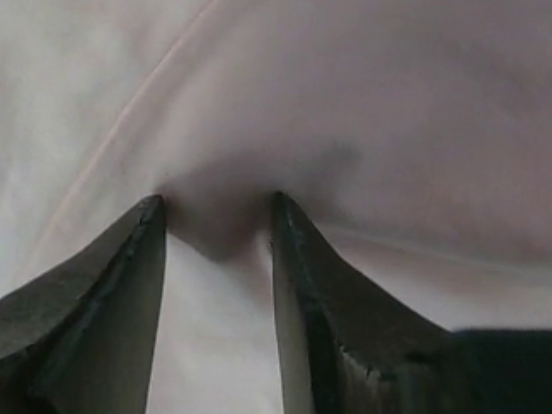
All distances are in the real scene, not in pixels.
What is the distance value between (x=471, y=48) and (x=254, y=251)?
0.214 feet

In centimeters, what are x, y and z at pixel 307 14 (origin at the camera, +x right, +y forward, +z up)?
(0.6, 12.7, 3.7)

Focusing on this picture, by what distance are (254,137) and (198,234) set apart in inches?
1.16

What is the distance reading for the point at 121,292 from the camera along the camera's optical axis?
0.345 ft

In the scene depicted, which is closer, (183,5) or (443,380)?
(443,380)

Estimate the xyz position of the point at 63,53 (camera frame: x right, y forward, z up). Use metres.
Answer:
(-0.045, 0.139, 0.033)

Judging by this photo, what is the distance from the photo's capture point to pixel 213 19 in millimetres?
129

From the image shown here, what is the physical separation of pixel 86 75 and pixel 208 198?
38 millimetres

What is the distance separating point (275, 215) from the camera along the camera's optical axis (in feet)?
0.460

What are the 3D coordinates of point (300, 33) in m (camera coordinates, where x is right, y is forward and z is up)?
(0.005, 0.128, 0.034)

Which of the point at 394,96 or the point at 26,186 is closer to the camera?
the point at 394,96

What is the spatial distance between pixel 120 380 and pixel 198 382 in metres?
0.079

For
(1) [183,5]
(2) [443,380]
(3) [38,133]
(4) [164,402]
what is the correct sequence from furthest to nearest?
(4) [164,402]
(3) [38,133]
(1) [183,5]
(2) [443,380]

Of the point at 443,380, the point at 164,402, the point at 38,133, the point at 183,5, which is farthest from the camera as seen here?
the point at 164,402

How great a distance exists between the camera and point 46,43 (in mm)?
138

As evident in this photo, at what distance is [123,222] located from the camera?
5.05 inches

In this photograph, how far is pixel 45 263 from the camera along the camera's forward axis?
168 millimetres

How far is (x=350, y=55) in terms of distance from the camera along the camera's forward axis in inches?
5.10

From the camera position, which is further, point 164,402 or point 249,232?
point 164,402

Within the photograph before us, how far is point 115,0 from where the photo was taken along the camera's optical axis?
0.430 feet

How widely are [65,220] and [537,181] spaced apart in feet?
0.346

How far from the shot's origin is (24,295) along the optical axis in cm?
9.2
